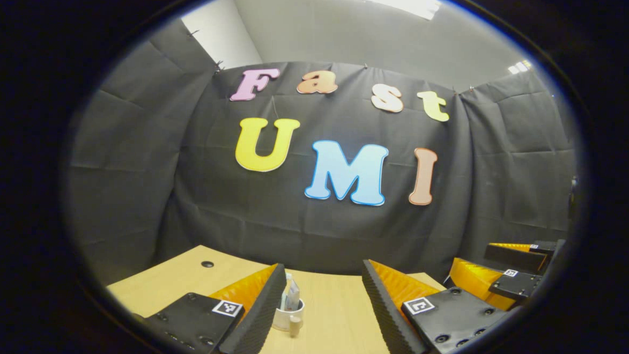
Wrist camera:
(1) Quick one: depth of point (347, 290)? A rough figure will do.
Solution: 0.54 m
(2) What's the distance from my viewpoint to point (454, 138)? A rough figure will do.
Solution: 0.82 m
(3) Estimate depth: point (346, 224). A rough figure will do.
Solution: 0.82 m
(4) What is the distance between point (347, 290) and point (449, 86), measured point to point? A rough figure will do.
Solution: 2.01 m
